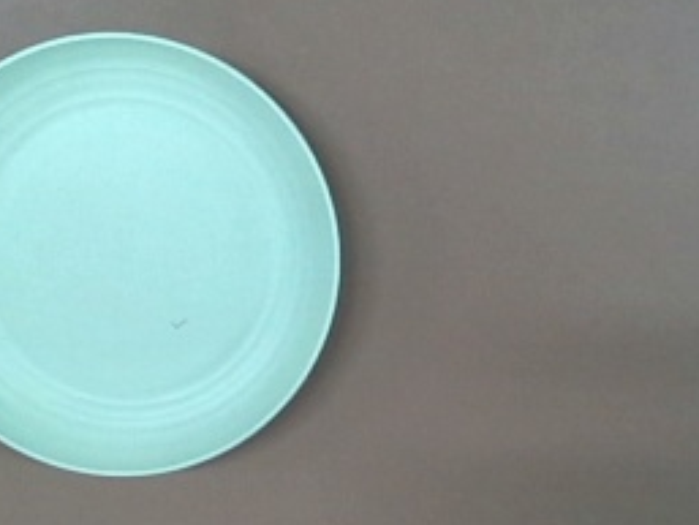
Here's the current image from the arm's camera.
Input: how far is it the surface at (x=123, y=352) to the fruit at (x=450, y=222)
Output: I can't see the fruit here.
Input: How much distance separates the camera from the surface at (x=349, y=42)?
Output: Depth: 53.8 cm.
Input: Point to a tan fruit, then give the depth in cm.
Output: I don't see any tan fruit in this image.
